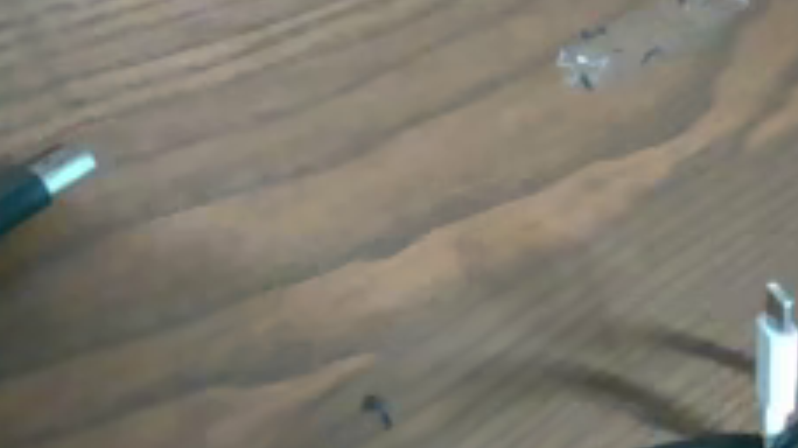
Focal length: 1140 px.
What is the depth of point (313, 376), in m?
0.250
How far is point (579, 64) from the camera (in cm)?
32.2
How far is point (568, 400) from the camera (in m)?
0.271
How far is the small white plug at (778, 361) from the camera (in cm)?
31.0
